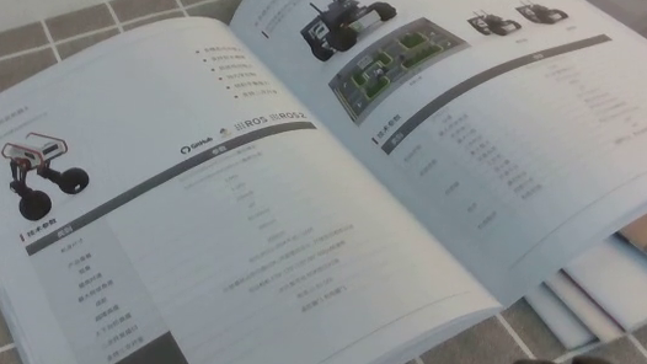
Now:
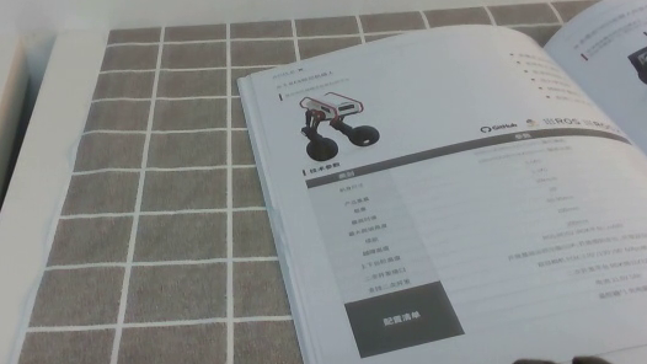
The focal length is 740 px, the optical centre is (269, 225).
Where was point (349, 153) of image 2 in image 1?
[63, 204]
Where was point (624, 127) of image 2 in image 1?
[310, 107]
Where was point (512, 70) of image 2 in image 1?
[200, 72]
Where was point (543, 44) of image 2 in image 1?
[228, 23]
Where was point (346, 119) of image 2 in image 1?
[52, 164]
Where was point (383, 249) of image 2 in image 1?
[113, 308]
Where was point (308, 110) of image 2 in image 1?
[11, 159]
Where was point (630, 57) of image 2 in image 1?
[302, 32]
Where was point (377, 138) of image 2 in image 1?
[86, 181]
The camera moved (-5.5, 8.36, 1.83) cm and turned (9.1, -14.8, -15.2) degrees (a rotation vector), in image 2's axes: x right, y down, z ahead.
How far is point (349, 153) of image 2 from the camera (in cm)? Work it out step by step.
In image 1: (63, 204)
Lens distortion: small
With the camera's turn undone = (63, 204) rotated by (-9.1, 14.8, 15.2) degrees = (254, 293)
Disparity in y = 293 − 153 = 140 px
Pixels from centre = 293 − 225 = 68 px
Depth = (focal length × move down − pixels from centre × move ahead) / disparity = (740 × 8.36 − 68 × 1.83) / 140 = (6186.4 − 124.44) / 140 = 6061.96 / 140 = 43.3 cm
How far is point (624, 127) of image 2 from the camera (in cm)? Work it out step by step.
In image 1: (310, 107)
Lens distortion: small
With the camera's turn undone = (310, 107) rotated by (-9.1, 14.8, 15.2) degrees = (521, 263)
Disparity in y = 263 − 127 = 136 px
Pixels from centre = 263 − 225 = 38 px
Depth = (focal length × move down − pixels from centre × move ahead) / disparity = (740 × 8.36 − 38 × 1.83) / 136 = (6186.4 − 69.54) / 136 = 6116.86 / 136 = 45.0 cm
